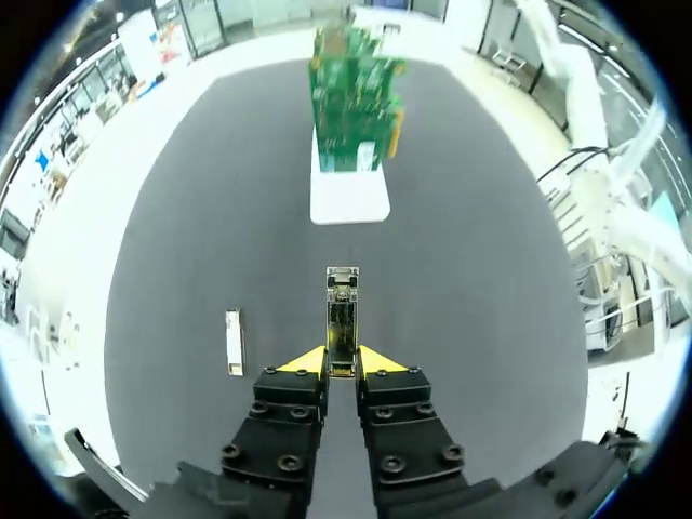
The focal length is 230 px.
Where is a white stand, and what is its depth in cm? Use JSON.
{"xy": [344, 197], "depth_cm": 23.5}
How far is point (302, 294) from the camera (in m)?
0.20
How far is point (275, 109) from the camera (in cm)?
31.5
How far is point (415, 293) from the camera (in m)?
0.20
